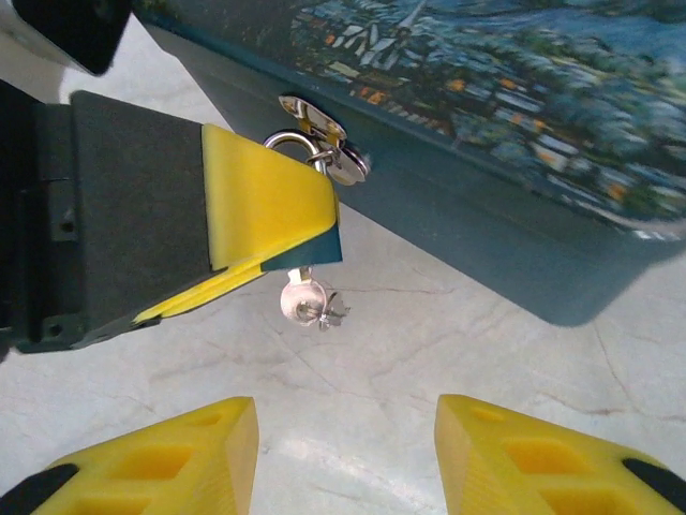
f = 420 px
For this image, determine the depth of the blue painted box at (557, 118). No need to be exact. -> roughly 81 mm
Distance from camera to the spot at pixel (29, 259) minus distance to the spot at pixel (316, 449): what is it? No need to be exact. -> roughly -107 mm
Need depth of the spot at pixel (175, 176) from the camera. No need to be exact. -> roughly 98 mm
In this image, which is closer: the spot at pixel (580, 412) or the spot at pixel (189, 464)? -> the spot at pixel (189, 464)
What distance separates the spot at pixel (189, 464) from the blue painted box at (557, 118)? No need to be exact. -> roughly 90 mm
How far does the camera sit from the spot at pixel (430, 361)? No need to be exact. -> roughly 190 mm
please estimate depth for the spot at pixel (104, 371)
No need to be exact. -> roughly 288 mm
